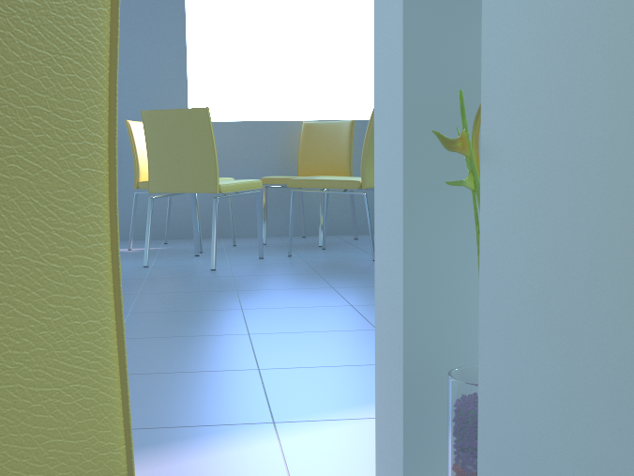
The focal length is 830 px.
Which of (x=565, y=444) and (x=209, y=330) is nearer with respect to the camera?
(x=565, y=444)

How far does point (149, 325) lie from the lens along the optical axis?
7.80 feet

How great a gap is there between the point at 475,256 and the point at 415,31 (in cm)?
22

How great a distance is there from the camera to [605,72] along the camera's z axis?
15.4 inches

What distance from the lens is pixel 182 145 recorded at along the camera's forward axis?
360cm

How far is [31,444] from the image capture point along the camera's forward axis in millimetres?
291

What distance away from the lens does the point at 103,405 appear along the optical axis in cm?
32

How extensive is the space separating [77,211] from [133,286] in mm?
2895

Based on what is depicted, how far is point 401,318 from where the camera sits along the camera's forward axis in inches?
31.3

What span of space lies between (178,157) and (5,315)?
340 centimetres

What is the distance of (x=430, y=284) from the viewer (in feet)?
2.60

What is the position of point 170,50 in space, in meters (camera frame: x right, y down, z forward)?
(-0.88, -1.12, 4.97)

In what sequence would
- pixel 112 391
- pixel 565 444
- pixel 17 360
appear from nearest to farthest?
pixel 17 360, pixel 112 391, pixel 565 444

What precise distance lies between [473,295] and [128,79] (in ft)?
14.6

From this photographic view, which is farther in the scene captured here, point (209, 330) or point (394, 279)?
point (209, 330)

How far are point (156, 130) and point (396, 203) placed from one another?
9.73ft

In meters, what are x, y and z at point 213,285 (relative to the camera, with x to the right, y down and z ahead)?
(-0.39, 0.18, 3.13)

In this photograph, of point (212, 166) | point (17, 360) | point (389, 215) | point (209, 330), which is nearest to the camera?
point (17, 360)

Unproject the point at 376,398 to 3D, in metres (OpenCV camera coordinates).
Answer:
(0.07, 0.18, 0.92)

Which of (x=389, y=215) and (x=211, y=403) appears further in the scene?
(x=211, y=403)

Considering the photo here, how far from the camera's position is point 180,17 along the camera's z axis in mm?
4959

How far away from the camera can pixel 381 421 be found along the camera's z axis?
90cm

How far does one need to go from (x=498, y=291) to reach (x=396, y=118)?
0.31m
